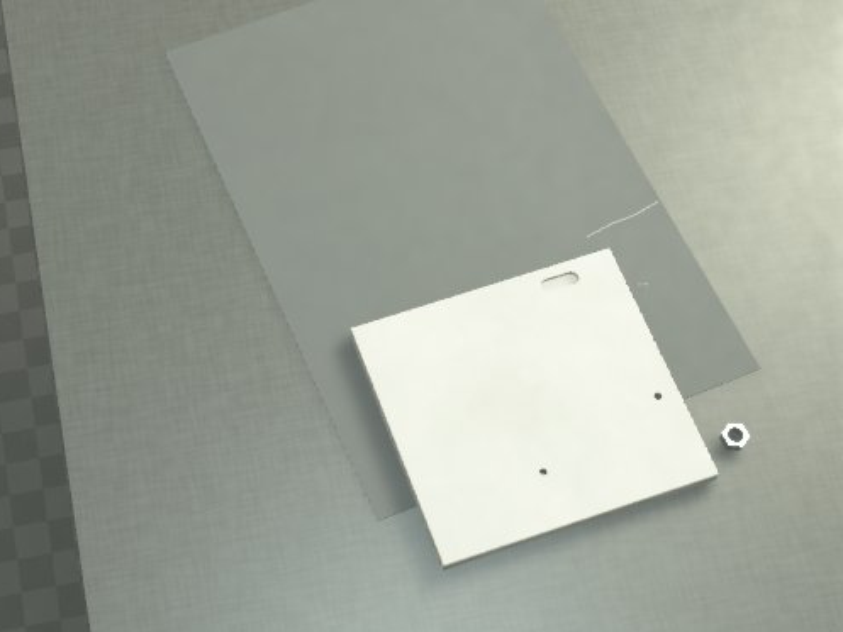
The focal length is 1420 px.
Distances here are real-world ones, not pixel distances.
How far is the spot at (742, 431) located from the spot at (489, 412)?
14 cm
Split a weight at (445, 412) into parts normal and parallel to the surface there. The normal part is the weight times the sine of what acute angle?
90 degrees
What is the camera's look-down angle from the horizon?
63 degrees
